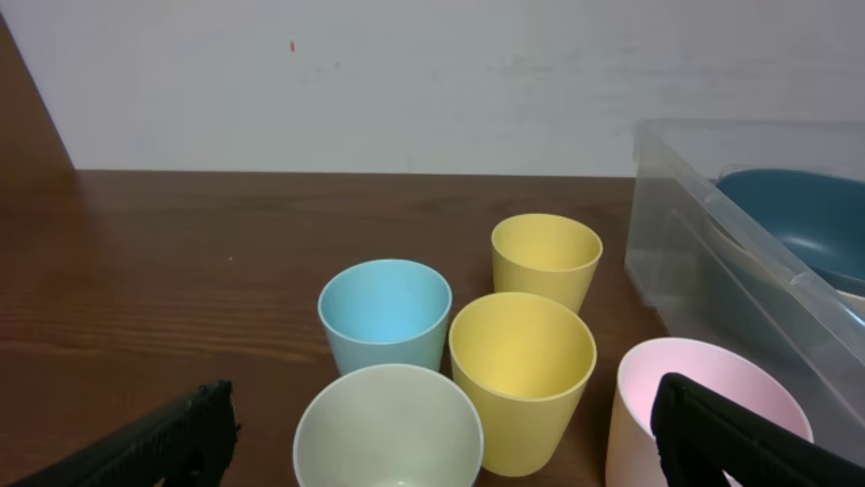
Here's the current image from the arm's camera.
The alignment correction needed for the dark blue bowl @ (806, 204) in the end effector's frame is 31.7 cm right and 6.1 cm down.
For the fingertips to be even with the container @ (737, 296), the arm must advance 13.6 cm.
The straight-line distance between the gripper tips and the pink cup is 19.0 cm.
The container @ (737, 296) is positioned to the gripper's right.
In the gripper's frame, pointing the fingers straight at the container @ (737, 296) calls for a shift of 17.0 cm right and 6.2 cm down.
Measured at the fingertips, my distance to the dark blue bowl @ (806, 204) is 42.6 cm.
